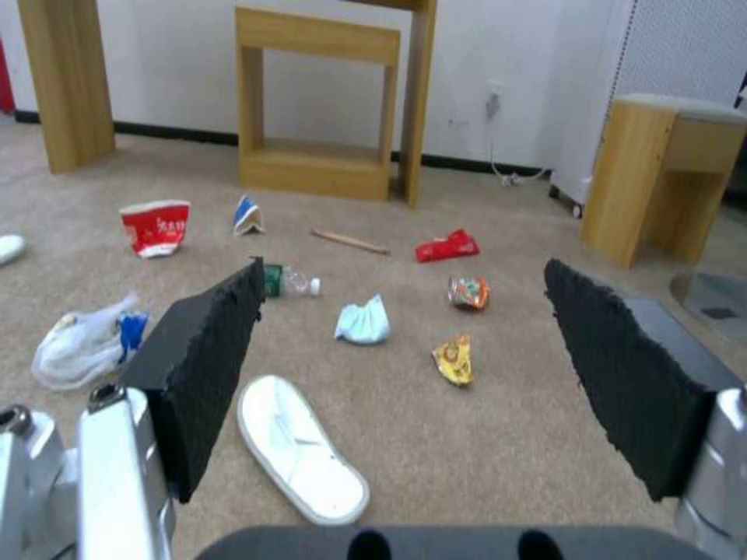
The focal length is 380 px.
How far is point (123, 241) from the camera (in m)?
1.018
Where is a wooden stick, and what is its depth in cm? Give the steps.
Location: (327, 236)
Edge pixels: (311, 231), (389, 252)
Apparent span = sqrt((389 - 311)^2 + (252 - 231)^2) = 81 px
Actual span: about 25.4 cm
Depth = focal length * actual span / apparent span = 380 * 25.4 / 81 = 119.2 cm
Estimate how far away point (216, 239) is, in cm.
109.3
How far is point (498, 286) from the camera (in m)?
1.067
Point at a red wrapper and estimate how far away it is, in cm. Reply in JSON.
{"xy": [154, 224], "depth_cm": 96.6}
